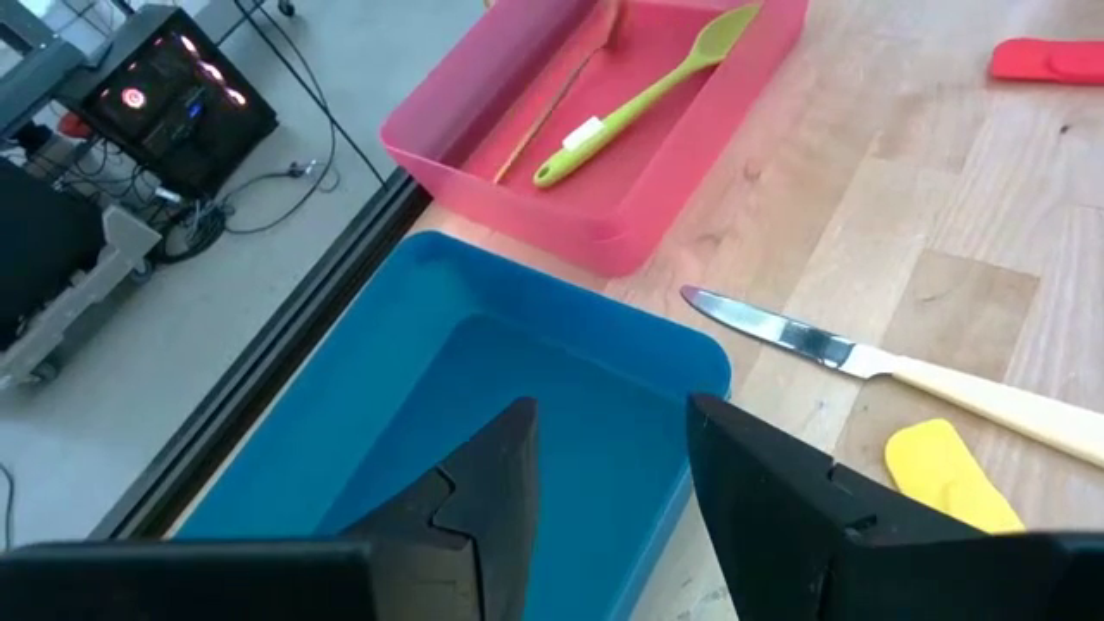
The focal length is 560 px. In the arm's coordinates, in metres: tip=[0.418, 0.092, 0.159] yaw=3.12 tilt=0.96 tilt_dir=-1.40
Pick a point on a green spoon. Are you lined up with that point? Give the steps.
Green spoon: pixel (647, 94)
Spot straight below the gripper: (667, 537)
Error right in the image ~ 0.015 m (measured in the arm's xy plane; from this camera angle, the point appears left of the landing spot)
Error up in the image ~ 0.281 m
Image right, in the arm's axes = (cos(yaw), sin(yaw)) = (cos(3.12), sin(3.12)) = (-1.000, 0.022)
Image up, in the arm's axes = (-sin(yaw), cos(yaw)) = (-0.022, -1.000)
Move = error right * image right + error up * image up = 0.015 * (-1.000, 0.022) + 0.281 * (-0.022, -1.000) = (-0.021, -0.281) m
New position = tip + move = (0.418, 0.092) + (-0.021, -0.281) = (0.397, -0.189) m
Distance to move = sqrt((-0.021)**2 + (-0.281)**2) = 0.282 m
Lined up (within 0.02 m)? 0.282 >= 0.02, so no
